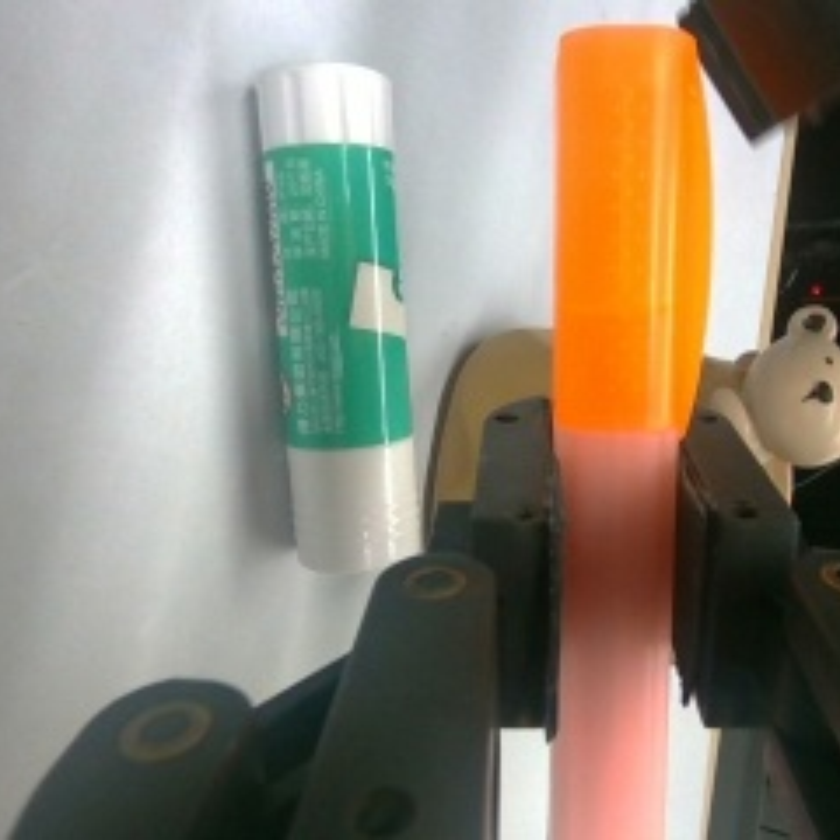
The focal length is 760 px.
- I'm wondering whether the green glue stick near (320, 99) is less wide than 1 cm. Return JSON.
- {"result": false}
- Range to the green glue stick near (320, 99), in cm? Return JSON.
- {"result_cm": 13.4}
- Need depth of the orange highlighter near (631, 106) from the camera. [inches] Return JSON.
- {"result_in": 3.0}
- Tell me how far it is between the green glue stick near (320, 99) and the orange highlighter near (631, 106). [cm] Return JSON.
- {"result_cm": 7.9}
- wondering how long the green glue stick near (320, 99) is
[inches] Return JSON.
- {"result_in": 3.7}
